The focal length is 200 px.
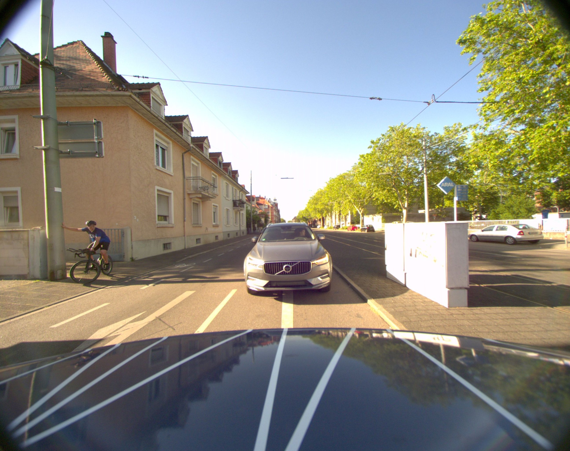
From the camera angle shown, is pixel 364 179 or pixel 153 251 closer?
pixel 153 251

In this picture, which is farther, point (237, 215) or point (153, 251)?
point (237, 215)

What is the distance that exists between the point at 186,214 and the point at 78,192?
5.73 m

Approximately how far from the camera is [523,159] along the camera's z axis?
14014 mm

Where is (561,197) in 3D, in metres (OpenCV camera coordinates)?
(48.26, -5.27, 35.08)

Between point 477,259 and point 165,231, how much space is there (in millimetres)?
15366

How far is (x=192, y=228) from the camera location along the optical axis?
15127mm

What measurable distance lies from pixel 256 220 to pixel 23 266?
32944 millimetres

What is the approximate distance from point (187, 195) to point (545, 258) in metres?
19.3

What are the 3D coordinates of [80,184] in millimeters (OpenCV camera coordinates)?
(-9451, -2001, 9204)

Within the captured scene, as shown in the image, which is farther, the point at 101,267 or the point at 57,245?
the point at 101,267

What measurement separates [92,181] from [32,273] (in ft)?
16.7

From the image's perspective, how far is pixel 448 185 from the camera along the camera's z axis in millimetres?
23594

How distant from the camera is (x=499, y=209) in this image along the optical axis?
23.7 meters

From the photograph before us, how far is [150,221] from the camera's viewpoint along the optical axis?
419 inches

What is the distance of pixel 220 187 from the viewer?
70.9 feet

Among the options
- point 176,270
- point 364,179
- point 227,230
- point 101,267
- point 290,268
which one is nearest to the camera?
point 290,268

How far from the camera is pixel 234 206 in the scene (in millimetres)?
27114

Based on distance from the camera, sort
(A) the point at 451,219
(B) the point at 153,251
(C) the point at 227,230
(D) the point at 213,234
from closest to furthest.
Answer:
(B) the point at 153,251 < (D) the point at 213,234 < (C) the point at 227,230 < (A) the point at 451,219

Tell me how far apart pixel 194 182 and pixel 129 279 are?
1086 centimetres

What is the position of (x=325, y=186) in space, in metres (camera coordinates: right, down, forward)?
(11.95, -12.66, 61.02)

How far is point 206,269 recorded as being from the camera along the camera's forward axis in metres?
8.29

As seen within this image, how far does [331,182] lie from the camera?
59723 mm
